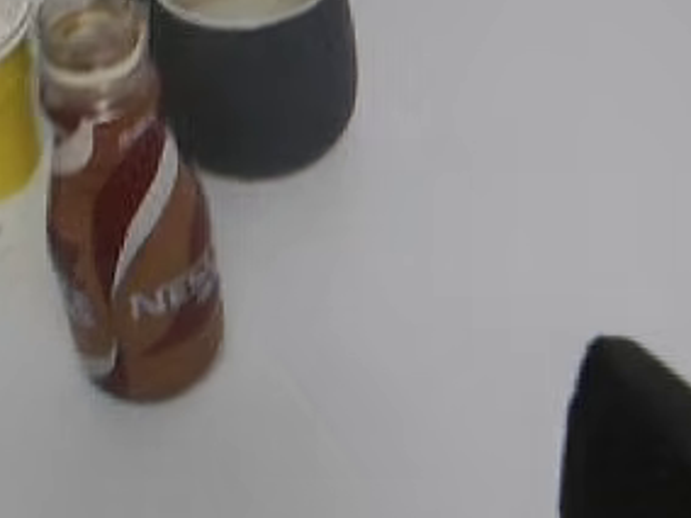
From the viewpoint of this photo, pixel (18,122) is 48.5 centimeters away.
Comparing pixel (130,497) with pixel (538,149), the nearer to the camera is pixel (130,497).
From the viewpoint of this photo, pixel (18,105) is 47.9 centimeters away.
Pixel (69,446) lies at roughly 42.1 centimeters from the camera.
